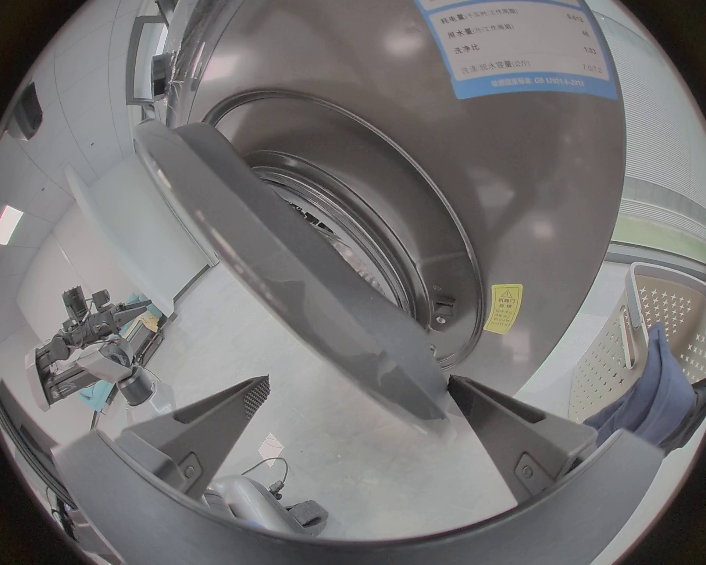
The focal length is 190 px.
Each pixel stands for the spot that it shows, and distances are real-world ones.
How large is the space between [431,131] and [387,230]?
0.237 feet

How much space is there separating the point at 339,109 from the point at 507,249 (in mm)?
111

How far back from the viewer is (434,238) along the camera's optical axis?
0.109 meters

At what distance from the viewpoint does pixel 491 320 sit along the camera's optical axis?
0.121m

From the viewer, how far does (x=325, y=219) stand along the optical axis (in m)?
0.149

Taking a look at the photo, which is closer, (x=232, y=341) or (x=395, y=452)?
(x=395, y=452)

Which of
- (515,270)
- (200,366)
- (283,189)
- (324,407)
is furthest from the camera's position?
(200,366)

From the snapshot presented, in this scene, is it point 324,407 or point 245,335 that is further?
point 245,335

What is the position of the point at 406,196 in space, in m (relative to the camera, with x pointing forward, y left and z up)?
(0.099, -0.030, 0.047)

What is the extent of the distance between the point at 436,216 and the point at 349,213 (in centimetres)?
6.5

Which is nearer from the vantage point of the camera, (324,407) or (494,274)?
(494,274)

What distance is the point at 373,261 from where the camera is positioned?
15.8 cm

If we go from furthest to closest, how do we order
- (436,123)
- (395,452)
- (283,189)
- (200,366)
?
(200,366), (395,452), (283,189), (436,123)

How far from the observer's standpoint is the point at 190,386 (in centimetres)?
91.8

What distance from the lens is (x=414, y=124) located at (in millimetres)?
65

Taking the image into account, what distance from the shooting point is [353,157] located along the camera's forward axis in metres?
0.097

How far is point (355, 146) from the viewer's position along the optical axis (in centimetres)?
9.1

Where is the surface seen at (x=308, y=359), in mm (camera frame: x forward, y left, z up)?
(760, 190, -322)

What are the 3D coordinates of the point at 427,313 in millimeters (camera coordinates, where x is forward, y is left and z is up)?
(172, -69, -29)

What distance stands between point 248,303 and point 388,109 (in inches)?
62.08

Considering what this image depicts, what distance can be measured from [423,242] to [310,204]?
0.092 meters

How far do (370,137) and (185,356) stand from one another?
76.33 inches

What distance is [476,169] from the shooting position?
0.215 feet
